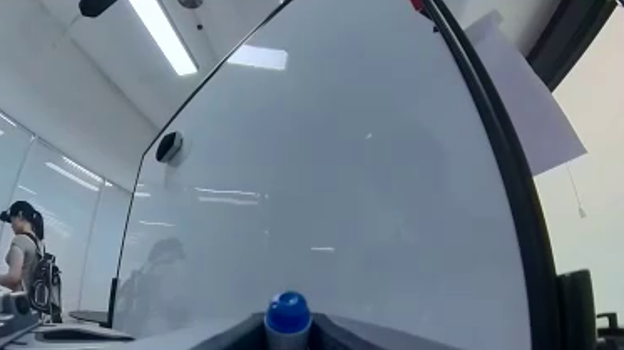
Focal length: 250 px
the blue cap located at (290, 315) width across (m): 0.017
